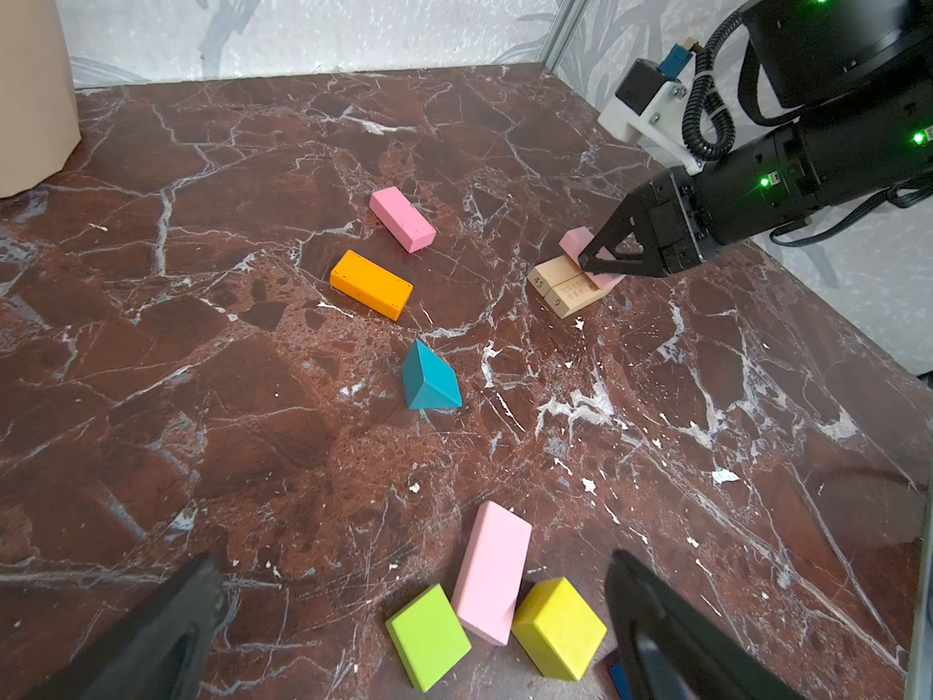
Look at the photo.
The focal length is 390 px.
1. Starting at the camera, which would the arm touch after the shorter straight move, the yellow cube at (x=560, y=630) or the top pink bar at (x=575, y=239)?
The yellow cube.
2. Sweeping your gaze down the frame from its upper edge, which would you notice first, the top pink bar at (x=575, y=239) or the yellow cube at (x=560, y=630)?
The top pink bar.
3. Suppose the lens is sharp at the distance of the yellow cube at (x=560, y=630). Is the top pink bar at (x=575, y=239) blurry from being in front of the focus or behind the focus?
Behind the focus.
